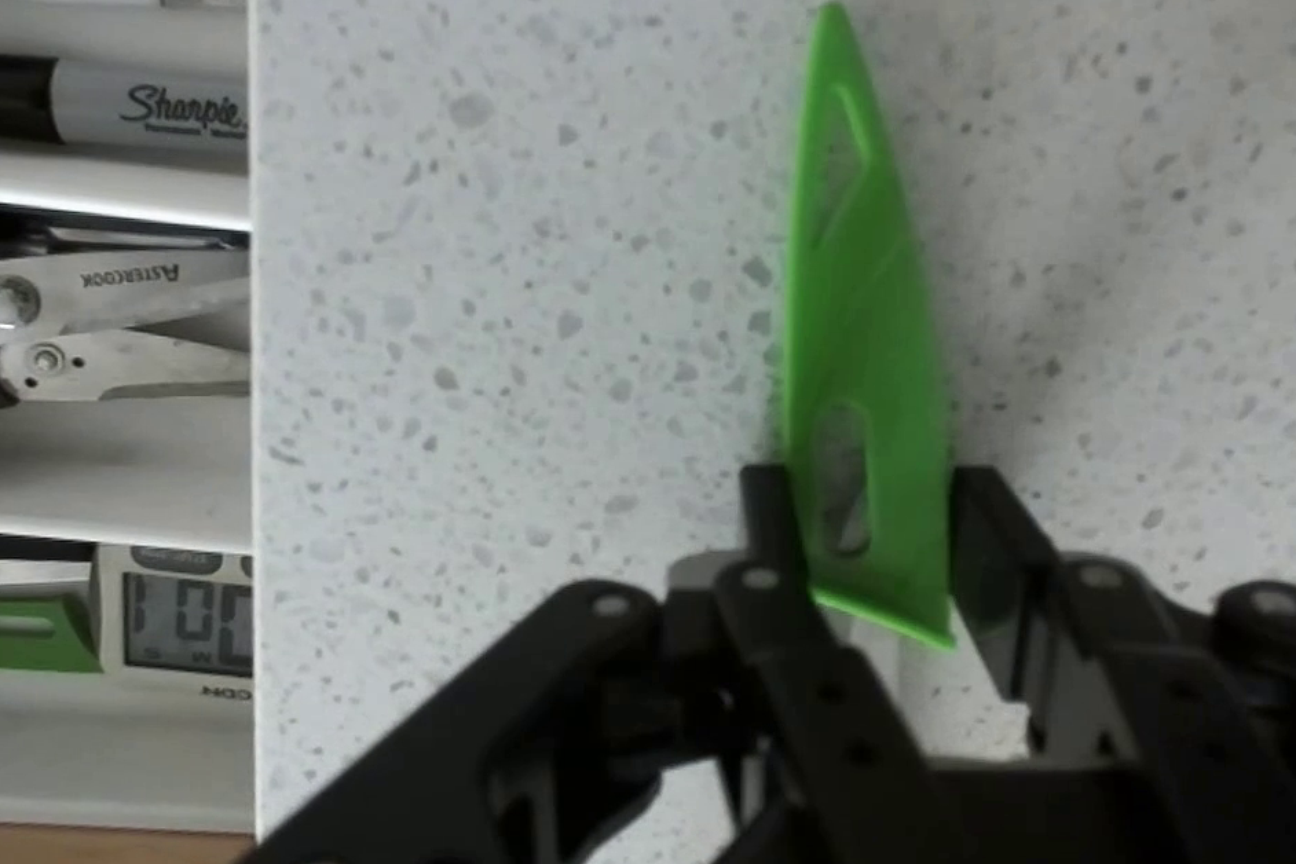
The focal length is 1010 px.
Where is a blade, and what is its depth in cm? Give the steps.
Position in the image: (108, 289)
Edges: (94, 253), (102, 329)
Size in the image = sqrt((102 - 94)**2 + (329 - 253)**2) = 76 px
Real size ~ 2.1 cm
Depth = focal length * real size / size in the image = 1010 * 2.1 / 76 = 27.9 cm
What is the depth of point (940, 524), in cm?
16.2
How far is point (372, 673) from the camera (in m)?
0.178
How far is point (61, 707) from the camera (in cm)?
33.9
